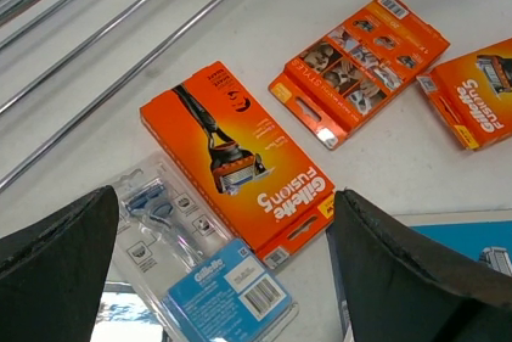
With a dark bar growing down from the image's top, would the small blister pack at (217, 301) stay uncovered longer than the orange pack at (258, 179)?
(1) yes
(2) no
-> (1)
With y measured upward from the image's bottom edge, which of the orange pack at (258, 179) or the small blister pack at (217, 301) comes first when sorting by y ascending?
(1) the orange pack
(2) the small blister pack
-> (2)
